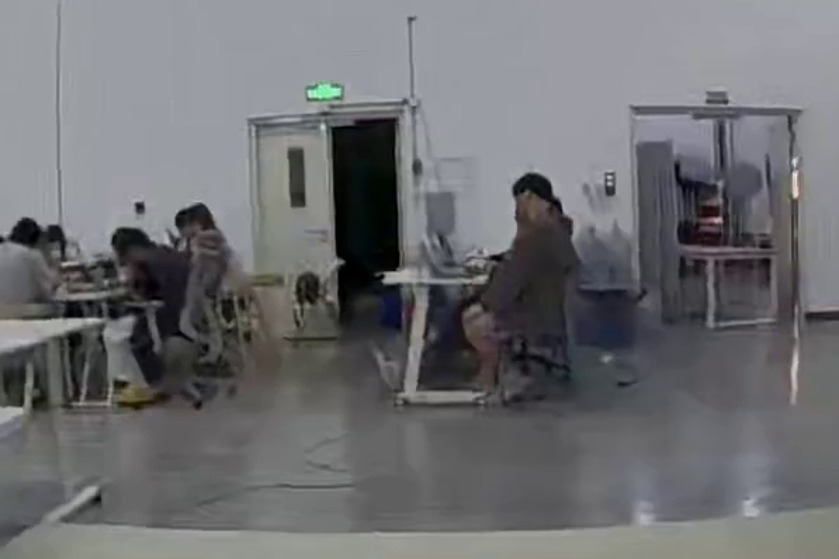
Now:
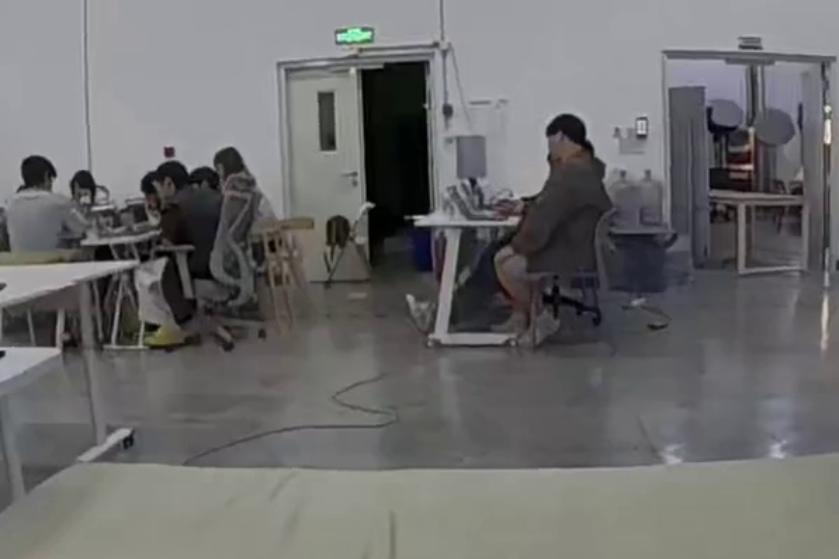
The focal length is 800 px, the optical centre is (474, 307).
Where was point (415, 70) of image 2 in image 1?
[384, 127]
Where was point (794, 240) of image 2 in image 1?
[763, 294]
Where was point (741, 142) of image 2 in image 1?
[709, 196]
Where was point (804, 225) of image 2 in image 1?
[772, 278]
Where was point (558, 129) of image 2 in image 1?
[525, 188]
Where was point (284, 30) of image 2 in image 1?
[255, 85]
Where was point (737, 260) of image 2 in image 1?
[705, 315]
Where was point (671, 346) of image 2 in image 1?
[640, 402]
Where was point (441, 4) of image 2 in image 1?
[412, 61]
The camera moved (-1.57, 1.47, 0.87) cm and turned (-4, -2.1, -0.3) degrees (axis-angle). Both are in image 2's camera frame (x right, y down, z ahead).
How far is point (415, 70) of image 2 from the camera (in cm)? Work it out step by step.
In image 1: (384, 127)
Lens distortion: small
With the camera's turn undone = (384, 127) rotated by (4, 2.1, 0.3) degrees = (413, 68)
Shift in x = 413 − 415 = -2 px, too small to triangulate
Depth ≈ 712.0 cm
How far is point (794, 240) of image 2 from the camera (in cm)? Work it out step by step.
In image 1: (763, 294)
Lens distortion: too large to triangulate
Depth ≈ 726.6 cm
